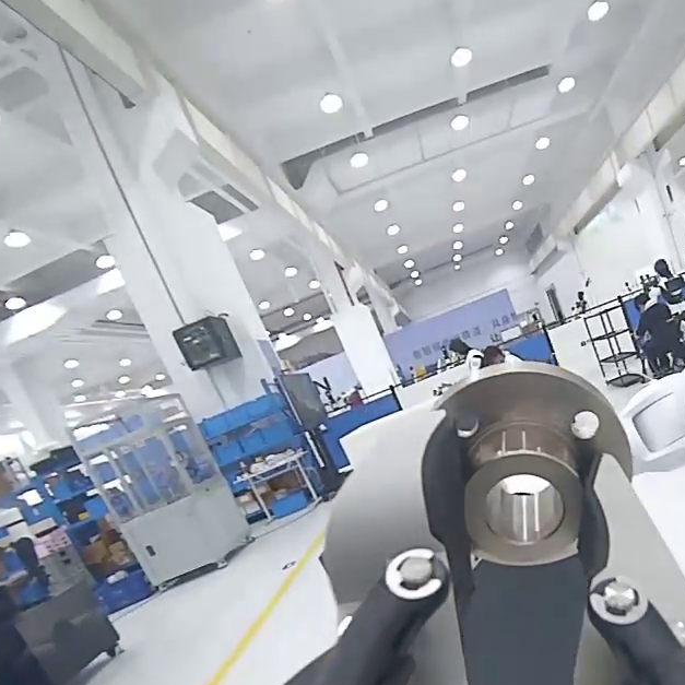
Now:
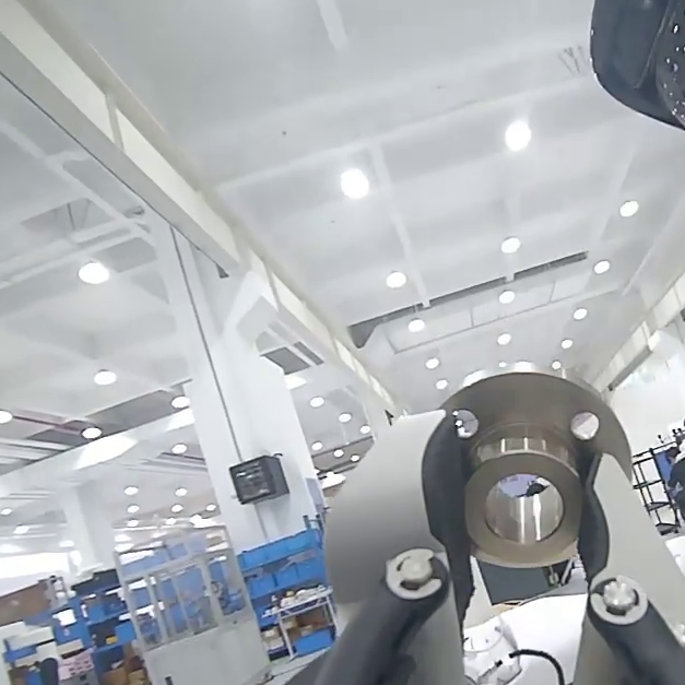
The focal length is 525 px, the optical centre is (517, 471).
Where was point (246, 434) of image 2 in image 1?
[184, 294]
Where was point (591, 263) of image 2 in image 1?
[554, 80]
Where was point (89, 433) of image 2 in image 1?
[12, 303]
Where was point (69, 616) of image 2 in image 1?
[34, 496]
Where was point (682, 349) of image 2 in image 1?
[653, 184]
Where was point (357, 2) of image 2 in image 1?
out of view
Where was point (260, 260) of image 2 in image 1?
[169, 84]
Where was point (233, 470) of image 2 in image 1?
[176, 334]
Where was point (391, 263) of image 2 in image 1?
[324, 83]
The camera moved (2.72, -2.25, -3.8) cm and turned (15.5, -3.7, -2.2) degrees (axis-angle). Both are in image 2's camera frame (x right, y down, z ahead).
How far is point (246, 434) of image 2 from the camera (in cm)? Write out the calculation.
In image 1: (184, 294)
Lens distortion: too large to triangulate
Estimated depth ≈ 603.1 cm
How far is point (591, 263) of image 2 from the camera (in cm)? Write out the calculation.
In image 1: (554, 80)
Lens distortion: too large to triangulate
Estimated depth ≈ 816.4 cm
